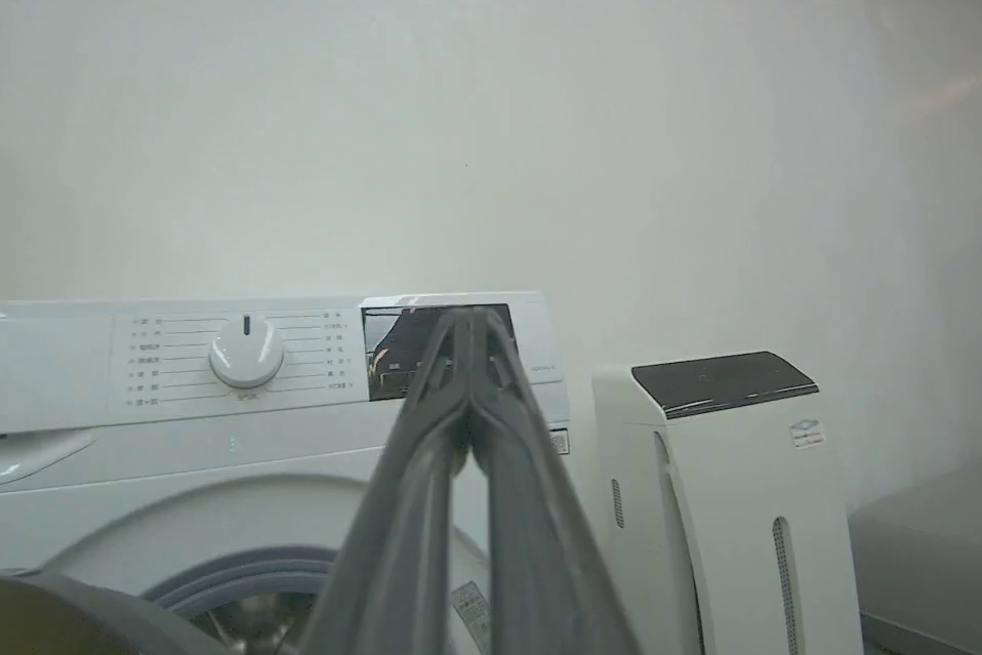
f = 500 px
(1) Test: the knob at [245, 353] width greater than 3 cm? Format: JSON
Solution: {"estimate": true}
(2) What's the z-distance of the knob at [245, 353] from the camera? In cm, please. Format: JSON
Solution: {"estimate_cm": 40.6}
